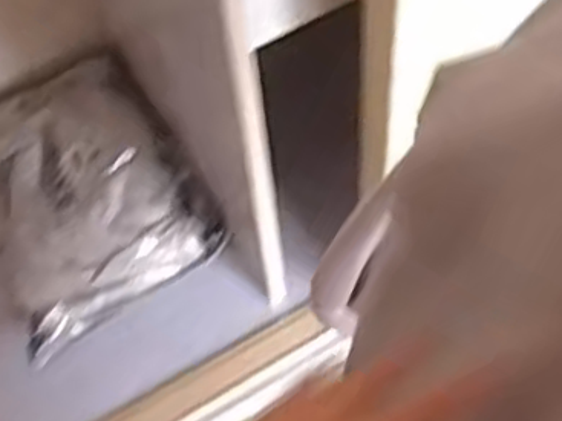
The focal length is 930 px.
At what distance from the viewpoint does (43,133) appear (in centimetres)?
134.4

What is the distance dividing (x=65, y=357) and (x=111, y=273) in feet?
0.41

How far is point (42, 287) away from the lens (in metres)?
1.23

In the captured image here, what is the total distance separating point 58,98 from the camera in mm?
1371

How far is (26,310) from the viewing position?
4.037ft

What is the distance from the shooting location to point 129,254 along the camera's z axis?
124.1cm

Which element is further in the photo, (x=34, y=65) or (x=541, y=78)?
(x=34, y=65)

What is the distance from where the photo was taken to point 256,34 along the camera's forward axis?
2.682ft

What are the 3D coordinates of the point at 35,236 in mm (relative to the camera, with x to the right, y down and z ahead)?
(-330, 34, 1268)

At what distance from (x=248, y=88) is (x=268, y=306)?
45.1 centimetres

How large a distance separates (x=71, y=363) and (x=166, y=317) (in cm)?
13.6

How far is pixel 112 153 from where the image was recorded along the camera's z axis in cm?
129.0

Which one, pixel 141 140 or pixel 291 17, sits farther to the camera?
pixel 141 140

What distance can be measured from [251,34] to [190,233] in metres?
0.50

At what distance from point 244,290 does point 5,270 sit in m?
0.32

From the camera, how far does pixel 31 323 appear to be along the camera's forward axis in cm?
122.8

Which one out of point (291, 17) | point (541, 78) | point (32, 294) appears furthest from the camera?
point (32, 294)

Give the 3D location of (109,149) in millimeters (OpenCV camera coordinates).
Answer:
(-238, -85, 1293)

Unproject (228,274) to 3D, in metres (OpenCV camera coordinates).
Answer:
(-0.071, 0.087, 1.273)

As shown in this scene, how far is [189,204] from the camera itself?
1277mm

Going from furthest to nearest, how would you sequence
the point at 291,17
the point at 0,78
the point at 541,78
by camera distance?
the point at 0,78 → the point at 291,17 → the point at 541,78

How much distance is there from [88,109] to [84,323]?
31.2cm
